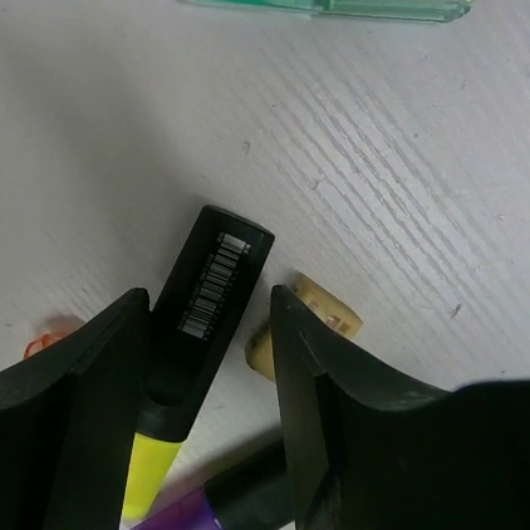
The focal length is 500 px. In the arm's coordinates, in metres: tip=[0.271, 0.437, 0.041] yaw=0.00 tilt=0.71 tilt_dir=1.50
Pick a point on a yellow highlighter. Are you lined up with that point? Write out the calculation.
Yellow highlighter: pixel (201, 304)
Spot straight below the gripper: (209, 296)
Offset right in the image ≈ -0.003 m
Offset up in the image ≈ -0.001 m
Image right, in the arm's axes = (cos(yaw), sin(yaw)) = (cos(0.00), sin(0.00)) = (1.000, 0.000)
Image up, in the arm's axes = (-sin(yaw), cos(yaw)) = (0.000, 1.000)
Move = offset right × image right + offset up × image up = -0.003 × (1.000, 0.000) + (-0.001) × (0.000, 1.000) = (-0.003, -0.001) m
New position = tip + move = (0.271, 0.437) + (-0.003, -0.001) = (0.268, 0.436) m
Distance to move = √((-0.003)² + (-0.001)²) = 0.003 m
Lined up (within 0.02 m)? 0.003 < 0.02, so yes
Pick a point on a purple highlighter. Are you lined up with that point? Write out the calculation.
Purple highlighter: pixel (248, 497)
Spot straight below the gripper: (209, 296)
Offset right in the image ≈ 0.011 m
Offset up in the image ≈ -0.068 m
Image right, in the arm's axes = (cos(yaw), sin(yaw)) = (cos(0.00), sin(0.00)) = (1.000, 0.000)
Image up, in the arm's axes = (-sin(yaw), cos(yaw)) = (0.000, 1.000)
Move = offset right × image right + offset up × image up = 0.011 × (1.000, 0.000) + (-0.068) × (0.000, 1.000) = (0.011, -0.068) m
New position = tip + move = (0.271, 0.437) + (0.011, -0.068) = (0.282, 0.369) m
Distance to move = √(0.011² + (-0.068)²) = 0.069 m
Lined up (within 0.02 m)? 0.069 ≥ 0.02, so no
